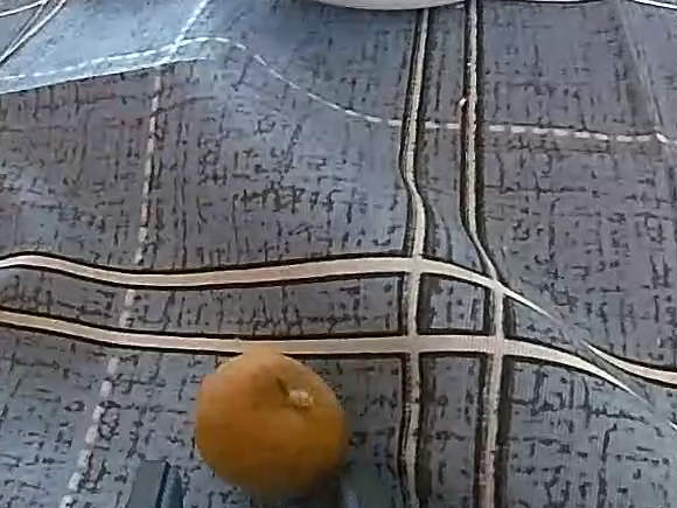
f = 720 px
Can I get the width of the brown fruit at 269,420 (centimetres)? ~2.4cm
